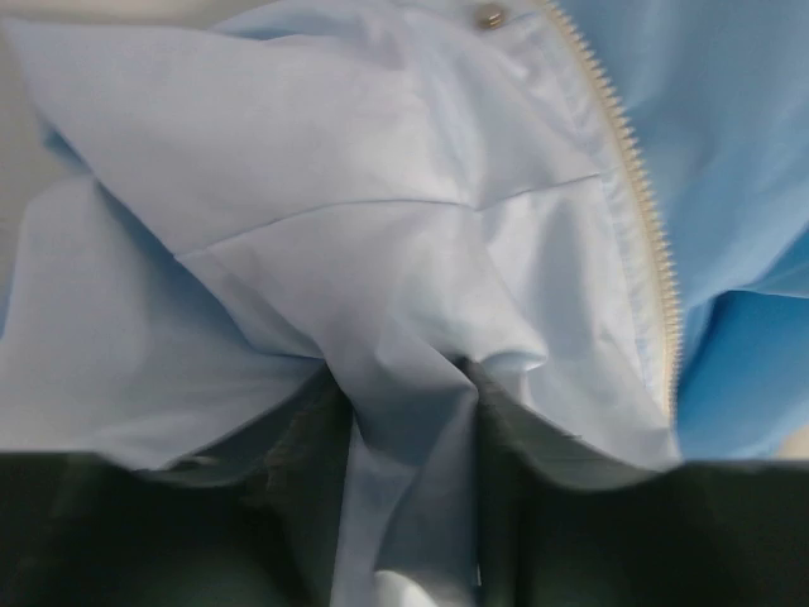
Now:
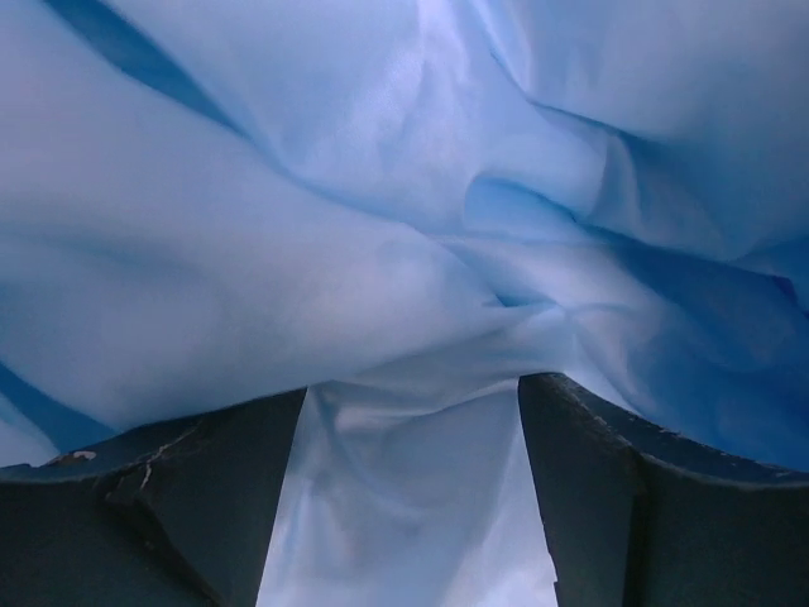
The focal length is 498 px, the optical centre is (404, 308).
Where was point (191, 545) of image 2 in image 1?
on the gripper
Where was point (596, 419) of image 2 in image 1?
on the gripper
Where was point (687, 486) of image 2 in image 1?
on the gripper
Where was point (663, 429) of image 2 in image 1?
on the gripper
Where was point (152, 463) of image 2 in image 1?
on the gripper
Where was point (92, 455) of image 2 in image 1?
on the gripper
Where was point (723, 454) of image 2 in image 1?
on the gripper
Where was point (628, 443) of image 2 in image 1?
on the gripper
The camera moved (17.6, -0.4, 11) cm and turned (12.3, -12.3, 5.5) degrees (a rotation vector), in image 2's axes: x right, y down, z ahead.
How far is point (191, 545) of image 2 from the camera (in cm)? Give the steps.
Match in image 1: it moves with the camera, so can't triangulate
Estimated depth ~ 8.0 cm
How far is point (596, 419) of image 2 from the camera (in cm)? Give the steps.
Match in image 1: it moves with the camera, so can't triangulate
Estimated depth ~ 9.4 cm
